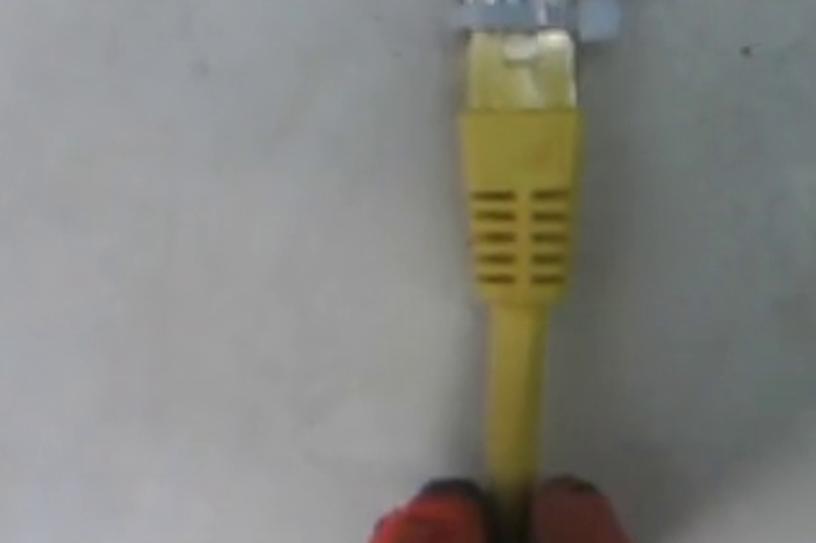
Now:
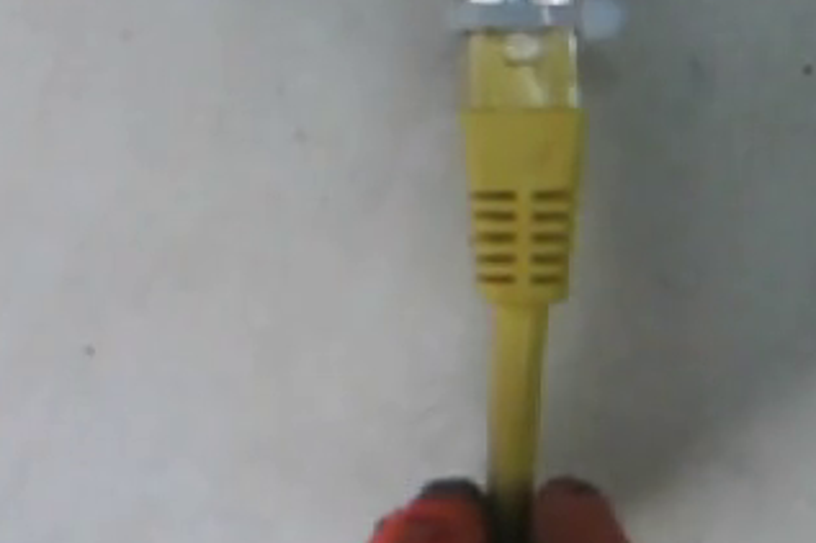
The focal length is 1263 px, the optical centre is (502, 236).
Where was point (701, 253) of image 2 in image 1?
[620, 233]
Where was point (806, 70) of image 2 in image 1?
[746, 52]
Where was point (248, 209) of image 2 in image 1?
[140, 143]
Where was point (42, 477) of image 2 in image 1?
out of view
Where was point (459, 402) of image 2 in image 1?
[352, 369]
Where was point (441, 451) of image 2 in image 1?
[328, 419]
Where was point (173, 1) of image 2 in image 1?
out of view
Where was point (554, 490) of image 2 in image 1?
on the gripper
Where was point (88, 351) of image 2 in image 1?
out of view
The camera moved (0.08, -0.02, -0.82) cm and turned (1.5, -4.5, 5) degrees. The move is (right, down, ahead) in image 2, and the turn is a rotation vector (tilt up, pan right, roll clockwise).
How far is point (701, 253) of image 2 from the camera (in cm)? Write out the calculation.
Match in image 1: (620, 233)
Lens distortion: small
Corrected for the turn = (620, 233) rotated by (-1.5, 4.5, -5) degrees = (722, 251)
Shift in x = 722 - 701 = 21 px
Pixels from centre = 722 - 502 = 220 px
Depth = (focal length * move right - pixels from centre * move ahead) / shift = (1263 * 0.08 - 220 * (-0.82)) / 21 = (101.04 - (-180.4)) / 21 = 281.44 / 21 = 13.4 cm
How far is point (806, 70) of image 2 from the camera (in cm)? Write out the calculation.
Match in image 1: (746, 52)
Lens distortion: small
Corrected for the turn = (746, 52) rotated by (-1.5, 4.5, -5) degrees = (834, 57)
Shift in x = 834 - 806 = 28 px
Pixels from centre = 834 - 502 = 332 px
Depth = (focal length * move right - pixels from centre * move ahead) / shift = (1263 * 0.08 - 332 * (-0.82)) / 28 = (101.04 - (-272.24)) / 28 = 373.28 / 28 = 13.3 cm
